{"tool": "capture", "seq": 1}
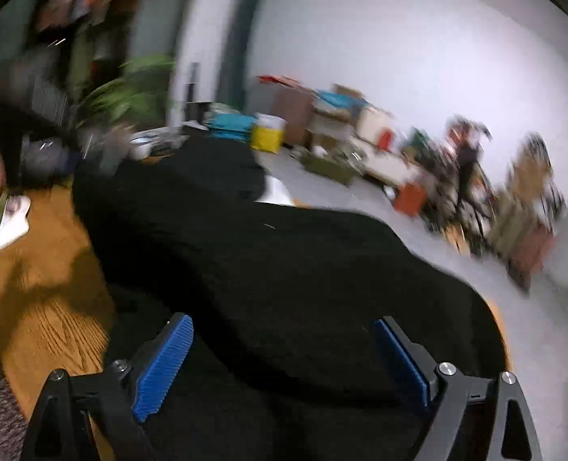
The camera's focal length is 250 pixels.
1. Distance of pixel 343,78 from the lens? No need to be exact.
Around 2.2m
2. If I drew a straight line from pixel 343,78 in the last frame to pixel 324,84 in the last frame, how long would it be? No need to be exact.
Around 0.2m
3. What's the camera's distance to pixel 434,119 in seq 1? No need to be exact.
Around 1.9m
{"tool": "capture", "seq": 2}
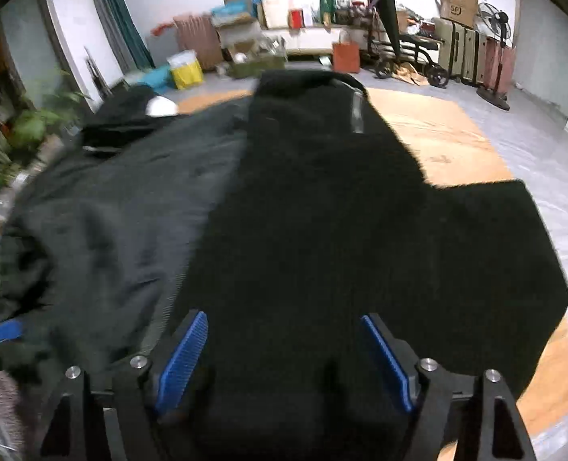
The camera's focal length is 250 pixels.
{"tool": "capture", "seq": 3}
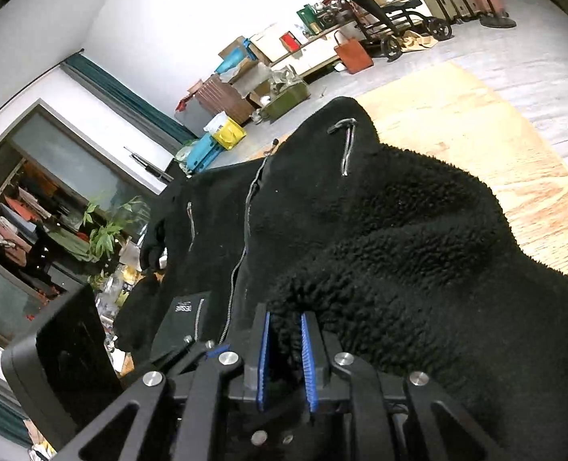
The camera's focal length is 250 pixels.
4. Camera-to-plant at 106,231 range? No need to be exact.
Around 0.8m
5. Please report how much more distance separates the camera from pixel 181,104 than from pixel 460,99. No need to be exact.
Around 2.2m
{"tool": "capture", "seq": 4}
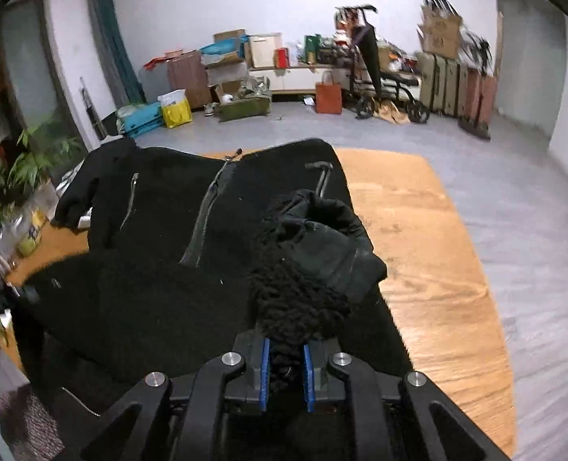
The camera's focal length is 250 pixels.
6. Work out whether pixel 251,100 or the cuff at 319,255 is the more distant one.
Pixel 251,100
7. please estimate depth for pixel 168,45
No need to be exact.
Around 2.0m
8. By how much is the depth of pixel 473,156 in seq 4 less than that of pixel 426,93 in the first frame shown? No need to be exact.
0.4m
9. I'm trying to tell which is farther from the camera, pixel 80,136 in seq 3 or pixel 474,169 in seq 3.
Pixel 80,136 in seq 3
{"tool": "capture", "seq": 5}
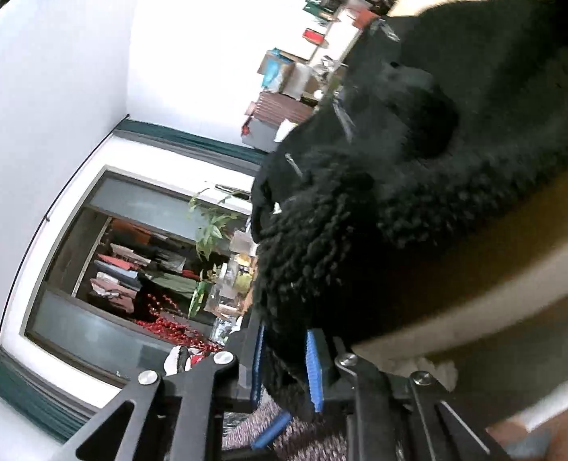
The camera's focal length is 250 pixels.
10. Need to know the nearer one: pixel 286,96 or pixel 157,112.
Pixel 286,96
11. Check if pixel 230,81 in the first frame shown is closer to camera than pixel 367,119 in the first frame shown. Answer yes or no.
No
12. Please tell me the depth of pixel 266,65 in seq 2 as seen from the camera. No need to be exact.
Around 1.7m
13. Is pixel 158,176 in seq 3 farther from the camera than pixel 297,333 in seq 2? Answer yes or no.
Yes
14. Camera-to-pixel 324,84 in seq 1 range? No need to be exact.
Around 2.3m
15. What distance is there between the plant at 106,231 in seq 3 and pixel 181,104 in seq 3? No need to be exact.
Around 2.4m
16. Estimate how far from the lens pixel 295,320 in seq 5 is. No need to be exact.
Around 0.1m
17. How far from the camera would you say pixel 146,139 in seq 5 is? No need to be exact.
Around 2.8m
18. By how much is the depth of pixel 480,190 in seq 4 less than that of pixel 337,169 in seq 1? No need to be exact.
0.8m
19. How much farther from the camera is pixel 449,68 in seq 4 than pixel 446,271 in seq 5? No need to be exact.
1.5m
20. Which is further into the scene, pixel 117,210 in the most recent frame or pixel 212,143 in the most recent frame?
Pixel 212,143 in the most recent frame
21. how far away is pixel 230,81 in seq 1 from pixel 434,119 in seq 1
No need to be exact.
Around 2.3m
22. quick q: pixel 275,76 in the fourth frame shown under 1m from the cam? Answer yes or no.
No
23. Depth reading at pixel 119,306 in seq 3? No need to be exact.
Around 0.7m
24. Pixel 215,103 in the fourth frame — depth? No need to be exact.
Around 2.3m
